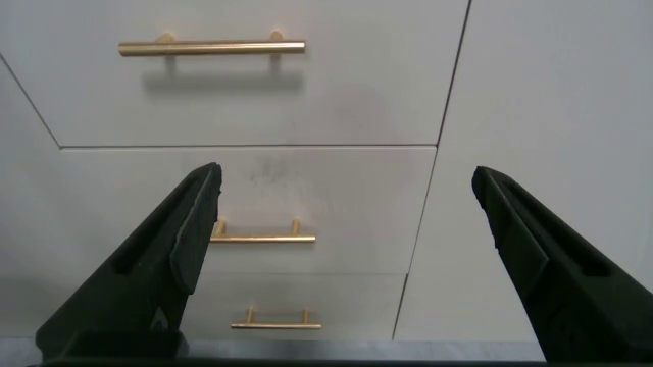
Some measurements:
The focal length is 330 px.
how far away is the surface at (124,138) from the camera in this shot I'd estimate 352mm.
So how far away from us is the surface at (635,306) in this picture? Depth: 68mm.
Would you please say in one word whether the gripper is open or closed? Open
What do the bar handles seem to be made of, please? They seem to be made of metal with a brass-like finish.
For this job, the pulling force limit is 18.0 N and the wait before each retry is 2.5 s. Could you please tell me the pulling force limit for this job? The pulling force limit for this job is 18.0 N.
Compared with the surface at (492,308), is the pale drawer fronts at (255,112) closer to the camera? yes
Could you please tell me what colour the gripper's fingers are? Black
